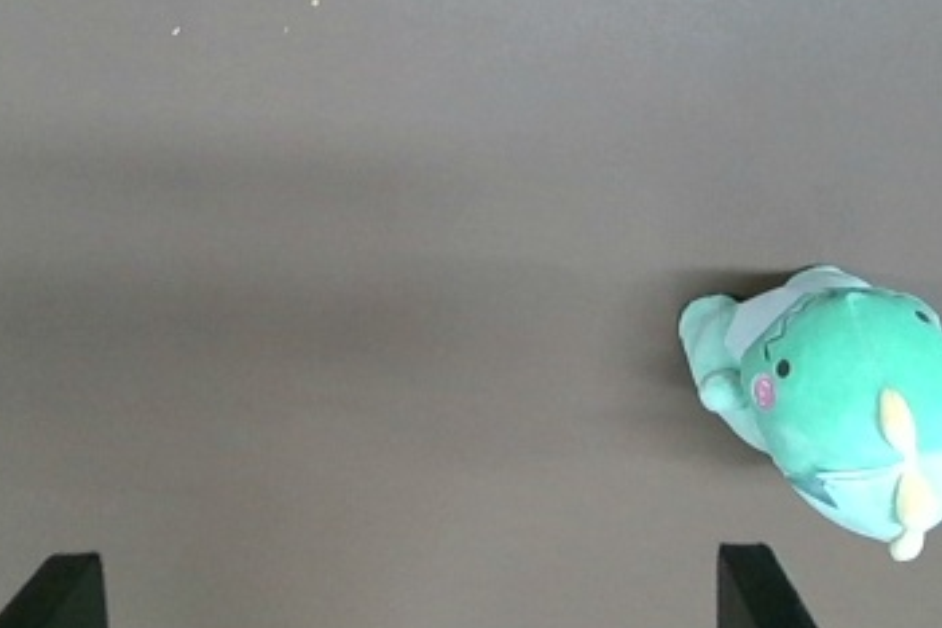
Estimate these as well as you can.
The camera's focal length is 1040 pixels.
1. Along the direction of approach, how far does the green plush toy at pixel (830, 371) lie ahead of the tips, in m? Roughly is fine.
About 0.28 meters.
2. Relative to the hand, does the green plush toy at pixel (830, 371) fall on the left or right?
Right.
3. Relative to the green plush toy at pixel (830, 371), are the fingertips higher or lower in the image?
Lower.
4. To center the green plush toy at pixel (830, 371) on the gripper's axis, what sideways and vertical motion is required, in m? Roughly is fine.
0.16 meters to the right, 0.05 meters down.
